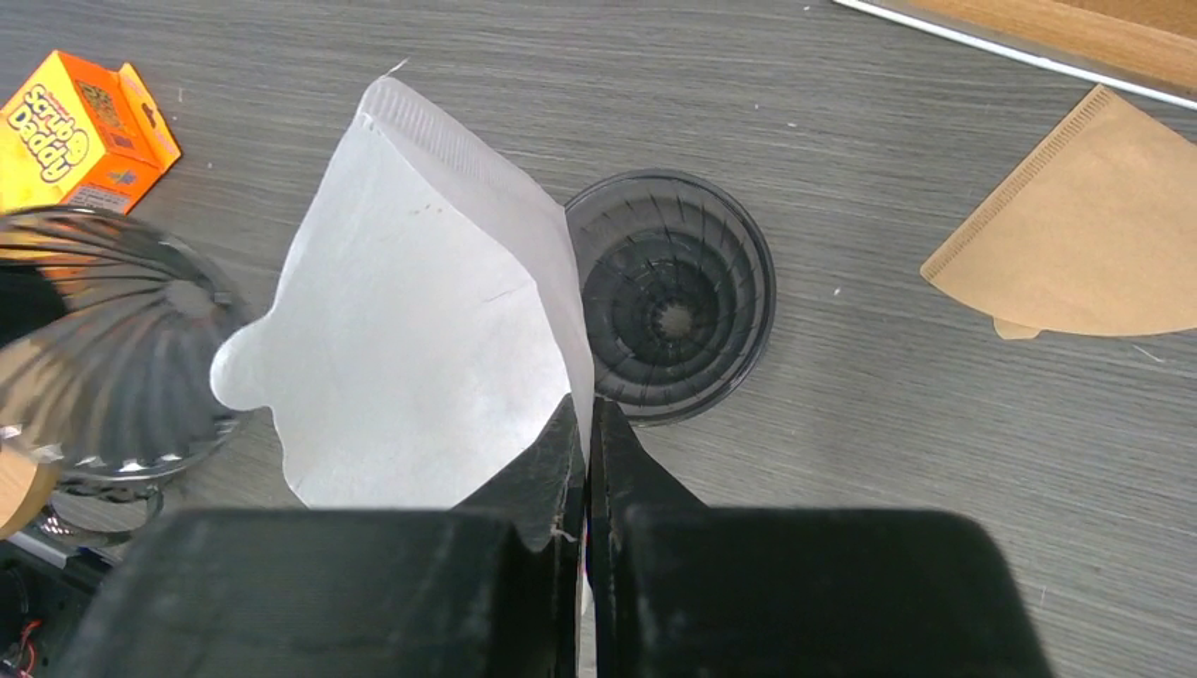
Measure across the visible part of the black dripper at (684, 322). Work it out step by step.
Physical span: about 10.1 cm
Endpoints: (657, 171), (701, 413)
Apparent span = sqrt((701 - 657)^2 + (413 - 171)^2) = 246 px
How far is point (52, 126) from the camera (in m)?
0.426
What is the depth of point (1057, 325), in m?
0.273
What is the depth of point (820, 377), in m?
0.302
